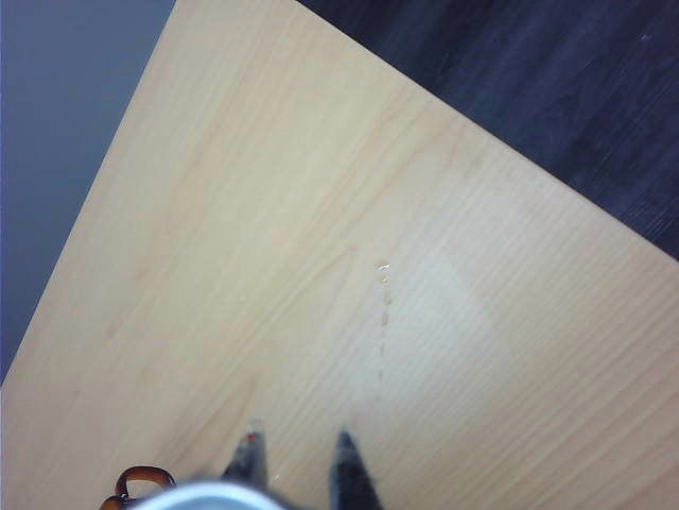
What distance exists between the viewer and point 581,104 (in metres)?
0.986

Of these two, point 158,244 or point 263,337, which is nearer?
point 263,337

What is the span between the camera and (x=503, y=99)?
110.8 cm

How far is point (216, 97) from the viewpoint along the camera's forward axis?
0.415 m

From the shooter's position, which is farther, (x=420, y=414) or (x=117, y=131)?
(x=117, y=131)

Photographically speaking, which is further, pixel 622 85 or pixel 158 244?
pixel 622 85

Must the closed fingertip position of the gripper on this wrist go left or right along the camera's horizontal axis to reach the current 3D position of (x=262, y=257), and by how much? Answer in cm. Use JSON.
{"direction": "left", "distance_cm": 4.9}

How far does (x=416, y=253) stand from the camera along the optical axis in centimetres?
24.8

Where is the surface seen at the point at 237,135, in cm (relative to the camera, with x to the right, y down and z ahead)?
(-8.6, -9.3, 38.3)

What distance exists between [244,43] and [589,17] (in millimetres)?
897

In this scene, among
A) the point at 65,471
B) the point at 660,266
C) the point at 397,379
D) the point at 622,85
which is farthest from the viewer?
the point at 622,85

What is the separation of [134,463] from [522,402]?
34.2 centimetres

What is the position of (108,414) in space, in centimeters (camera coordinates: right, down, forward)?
(-22.0, 15.0, 45.0)

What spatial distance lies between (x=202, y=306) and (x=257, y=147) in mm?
130

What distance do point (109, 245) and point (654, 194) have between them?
88.6 centimetres

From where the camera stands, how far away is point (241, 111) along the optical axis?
15.13 inches

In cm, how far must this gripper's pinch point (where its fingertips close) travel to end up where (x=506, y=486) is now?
14.0

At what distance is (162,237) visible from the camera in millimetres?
438

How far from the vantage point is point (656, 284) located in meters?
0.176

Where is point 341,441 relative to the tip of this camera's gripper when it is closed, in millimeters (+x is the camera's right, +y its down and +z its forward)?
(7, 64, 165)

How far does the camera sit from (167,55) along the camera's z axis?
19.60 inches

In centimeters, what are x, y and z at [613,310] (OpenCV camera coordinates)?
(10.1, 2.2, 18.3)

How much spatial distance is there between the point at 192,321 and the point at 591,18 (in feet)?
3.376

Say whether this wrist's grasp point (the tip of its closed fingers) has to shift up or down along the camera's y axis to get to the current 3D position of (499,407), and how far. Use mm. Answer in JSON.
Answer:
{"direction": "down", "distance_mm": 28}

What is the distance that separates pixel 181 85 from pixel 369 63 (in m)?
0.244

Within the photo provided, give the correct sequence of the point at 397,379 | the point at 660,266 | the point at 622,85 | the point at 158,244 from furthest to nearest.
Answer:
the point at 622,85 → the point at 158,244 → the point at 397,379 → the point at 660,266

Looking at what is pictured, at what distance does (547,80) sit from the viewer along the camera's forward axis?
3.421 ft
